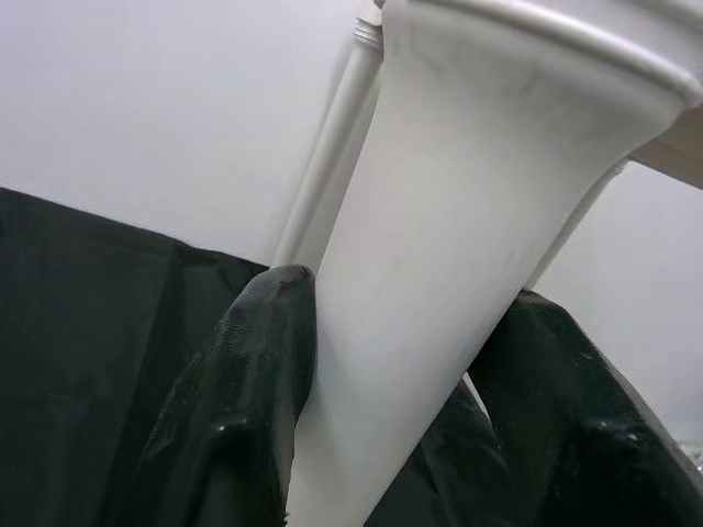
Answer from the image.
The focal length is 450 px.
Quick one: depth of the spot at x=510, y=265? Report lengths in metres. 0.069 m
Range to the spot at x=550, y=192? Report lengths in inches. 2.5 in
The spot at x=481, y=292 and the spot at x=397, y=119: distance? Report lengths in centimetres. 2.9 cm
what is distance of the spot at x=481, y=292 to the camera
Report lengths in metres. 0.069 m
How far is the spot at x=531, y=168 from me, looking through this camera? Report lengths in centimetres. 6.1 cm
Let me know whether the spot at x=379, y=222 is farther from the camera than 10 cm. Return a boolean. false
